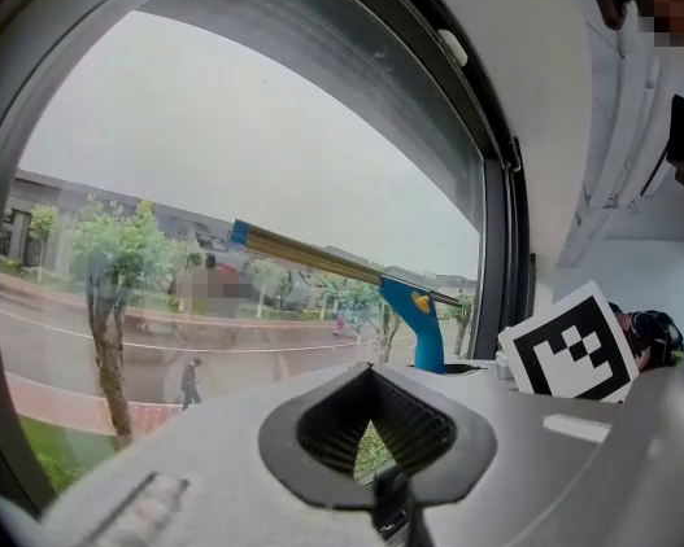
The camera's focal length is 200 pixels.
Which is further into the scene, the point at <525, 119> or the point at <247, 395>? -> The point at <525, 119>
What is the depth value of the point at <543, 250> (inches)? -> 48.3 inches
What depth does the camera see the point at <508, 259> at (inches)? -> 15.5 inches
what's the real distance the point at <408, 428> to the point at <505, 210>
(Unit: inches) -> 22.9 inches
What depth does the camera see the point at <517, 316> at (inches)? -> 15.0 inches
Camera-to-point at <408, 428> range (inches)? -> 2.8 inches
